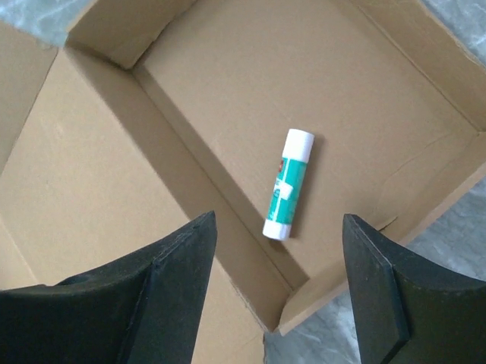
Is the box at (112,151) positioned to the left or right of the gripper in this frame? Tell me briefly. For the box at (112,151), it's left.
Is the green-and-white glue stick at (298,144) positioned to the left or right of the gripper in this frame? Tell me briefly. For the green-and-white glue stick, it's right.
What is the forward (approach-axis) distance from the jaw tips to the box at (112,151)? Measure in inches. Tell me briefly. Something like 3.3 inches.
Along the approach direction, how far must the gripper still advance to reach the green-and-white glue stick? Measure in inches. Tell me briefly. Close to 3.6 inches.
